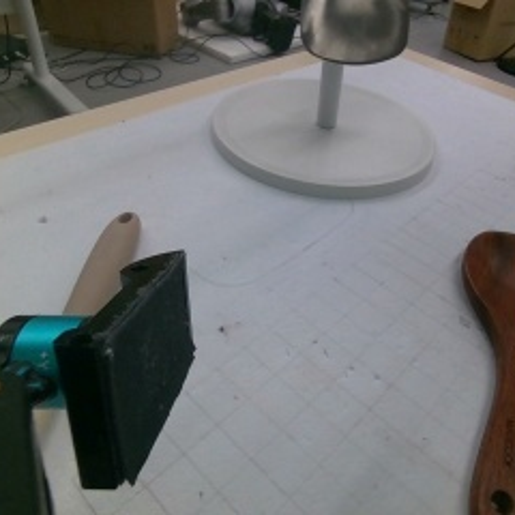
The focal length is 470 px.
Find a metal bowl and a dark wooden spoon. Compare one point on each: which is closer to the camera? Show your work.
Metal bowl: at (352, 26), depth: about 34.4 cm
Dark wooden spoon: at (498, 322), depth: about 27.0 cm
Compare the depths: 27.0 < 34.4
Closer: dark wooden spoon
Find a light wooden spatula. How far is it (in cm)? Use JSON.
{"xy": [104, 258], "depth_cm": 27.0}
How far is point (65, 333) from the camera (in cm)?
7.0
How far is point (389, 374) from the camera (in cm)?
25.1
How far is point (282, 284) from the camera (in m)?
0.293
